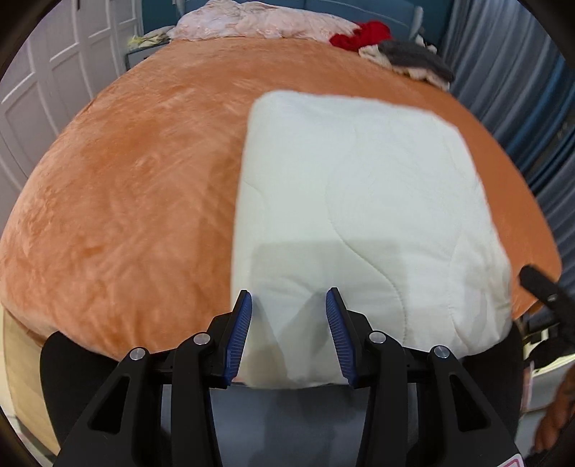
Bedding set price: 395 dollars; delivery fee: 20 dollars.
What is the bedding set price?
395 dollars
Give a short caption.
A black gripper reaches toward fabric laid out on a bed.
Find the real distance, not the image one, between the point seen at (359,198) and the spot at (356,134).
2.6 in.
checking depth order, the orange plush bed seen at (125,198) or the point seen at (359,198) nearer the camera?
The point seen at (359,198).
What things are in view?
White cloth, orange bed, red and dark grey items, black gripper
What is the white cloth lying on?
The white cloth is lying on the orange bed.
